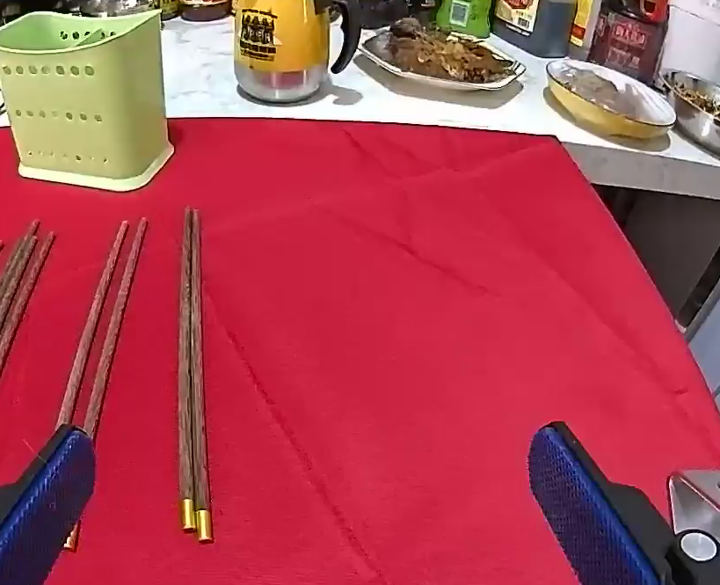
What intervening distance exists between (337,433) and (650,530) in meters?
0.22

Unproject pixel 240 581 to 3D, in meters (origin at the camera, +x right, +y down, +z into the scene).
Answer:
(-0.052, 0.133, 0.220)

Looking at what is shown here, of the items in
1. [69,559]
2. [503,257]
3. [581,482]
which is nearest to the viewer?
[581,482]

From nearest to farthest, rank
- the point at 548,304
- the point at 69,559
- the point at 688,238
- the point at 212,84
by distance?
the point at 69,559 → the point at 548,304 → the point at 212,84 → the point at 688,238

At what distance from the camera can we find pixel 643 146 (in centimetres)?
59.5

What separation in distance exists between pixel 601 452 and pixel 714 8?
0.76 metres

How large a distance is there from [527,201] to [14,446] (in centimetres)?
43.2

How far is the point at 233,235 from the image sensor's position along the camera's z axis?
0.39 meters

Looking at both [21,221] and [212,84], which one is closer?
[21,221]

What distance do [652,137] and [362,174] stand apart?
39.3 cm

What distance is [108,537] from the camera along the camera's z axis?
0.729 ft

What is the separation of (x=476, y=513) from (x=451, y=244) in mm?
209

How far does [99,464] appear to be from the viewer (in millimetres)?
248

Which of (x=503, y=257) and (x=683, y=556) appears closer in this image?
(x=683, y=556)

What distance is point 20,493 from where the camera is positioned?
76 millimetres

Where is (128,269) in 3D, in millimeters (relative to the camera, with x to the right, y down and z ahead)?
(-157, -15, 345)

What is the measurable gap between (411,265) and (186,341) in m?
0.17

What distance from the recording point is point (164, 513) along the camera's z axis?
0.778 feet

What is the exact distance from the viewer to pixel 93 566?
0.687 feet

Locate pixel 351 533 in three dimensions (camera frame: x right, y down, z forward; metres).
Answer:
(-0.002, 0.116, 0.244)

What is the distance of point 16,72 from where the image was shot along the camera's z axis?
0.34 m

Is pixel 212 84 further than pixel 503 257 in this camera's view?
Yes

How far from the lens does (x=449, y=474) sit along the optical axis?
0.893 feet
